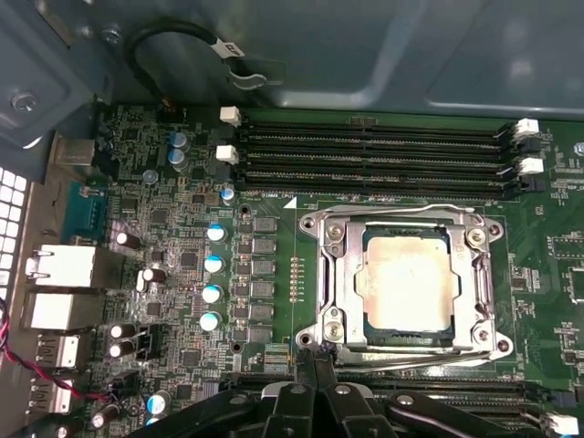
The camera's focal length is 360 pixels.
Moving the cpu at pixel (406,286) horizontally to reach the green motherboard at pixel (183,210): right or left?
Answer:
Left.
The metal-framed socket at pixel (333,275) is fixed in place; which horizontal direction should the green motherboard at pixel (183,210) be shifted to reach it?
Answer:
Right.
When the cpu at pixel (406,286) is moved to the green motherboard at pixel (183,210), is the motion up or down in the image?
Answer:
Up.
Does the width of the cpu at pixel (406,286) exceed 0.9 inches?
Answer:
Yes.
